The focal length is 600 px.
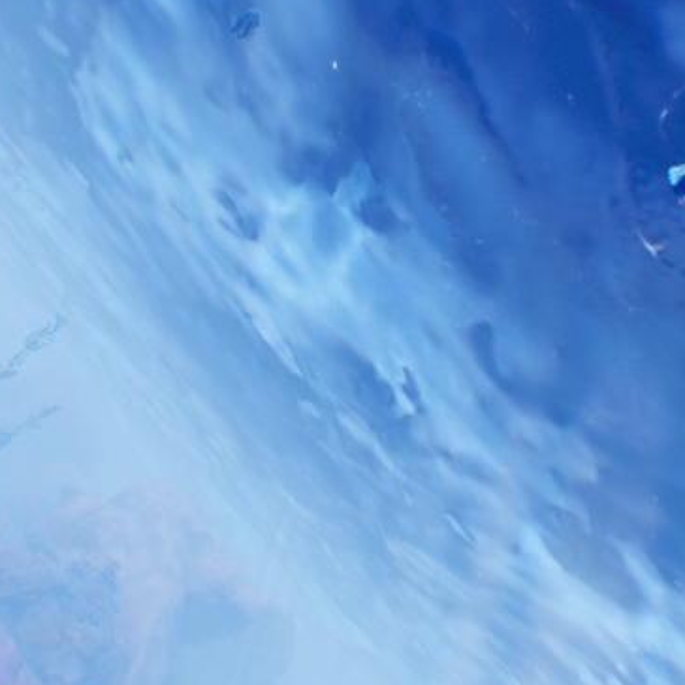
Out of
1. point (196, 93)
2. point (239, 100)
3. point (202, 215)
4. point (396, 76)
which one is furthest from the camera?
point (202, 215)

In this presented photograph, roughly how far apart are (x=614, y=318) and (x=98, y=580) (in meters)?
22.9

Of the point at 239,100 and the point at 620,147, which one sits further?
the point at 239,100

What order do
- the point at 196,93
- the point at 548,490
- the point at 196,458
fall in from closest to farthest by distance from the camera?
the point at 196,93
the point at 548,490
the point at 196,458

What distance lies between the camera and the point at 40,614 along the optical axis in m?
21.7

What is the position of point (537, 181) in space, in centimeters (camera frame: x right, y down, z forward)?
(280, -235, 839)

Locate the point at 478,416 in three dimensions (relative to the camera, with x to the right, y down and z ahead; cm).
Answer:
(308, 156, 1401)

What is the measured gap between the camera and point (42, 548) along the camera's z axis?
27.1 metres

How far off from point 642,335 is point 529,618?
14012mm

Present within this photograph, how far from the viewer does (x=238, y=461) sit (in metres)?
35.6

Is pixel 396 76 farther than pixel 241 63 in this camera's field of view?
No

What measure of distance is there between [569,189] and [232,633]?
3295 centimetres

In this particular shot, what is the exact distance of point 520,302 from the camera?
10.4 meters

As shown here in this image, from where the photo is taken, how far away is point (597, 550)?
47.4 ft

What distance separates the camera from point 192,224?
17.8 m

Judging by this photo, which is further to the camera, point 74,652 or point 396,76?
point 74,652

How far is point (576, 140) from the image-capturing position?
7.52 meters

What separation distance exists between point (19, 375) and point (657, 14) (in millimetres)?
47300

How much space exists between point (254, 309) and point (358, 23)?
11401mm

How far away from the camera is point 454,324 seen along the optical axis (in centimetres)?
1220

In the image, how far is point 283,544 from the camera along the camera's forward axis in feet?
140

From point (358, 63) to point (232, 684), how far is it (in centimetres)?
3523

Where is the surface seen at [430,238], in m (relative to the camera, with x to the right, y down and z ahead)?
(1.60, -1.97, 10.85)
